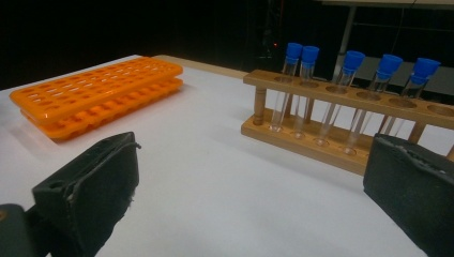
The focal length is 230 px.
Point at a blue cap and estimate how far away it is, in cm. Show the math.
Position in the image: (390, 62)
Edge pixels: (383, 78), (393, 56)
Size in the image = √((393 - 383)² + (78 - 56)²) = 24 px
True size ≈ 2.1 cm
Distance from the camera = focal length × true size / size in the image = 230 × 2.1 / 24 = 20.1 cm
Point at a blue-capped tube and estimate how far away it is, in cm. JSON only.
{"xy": [293, 47], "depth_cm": 25.2}
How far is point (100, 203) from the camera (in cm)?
6.6
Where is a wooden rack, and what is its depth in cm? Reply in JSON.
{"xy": [430, 114], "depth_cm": 20.5}
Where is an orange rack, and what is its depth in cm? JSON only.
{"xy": [70, 104], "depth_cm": 31.1}
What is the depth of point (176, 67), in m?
0.439
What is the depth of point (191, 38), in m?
1.607
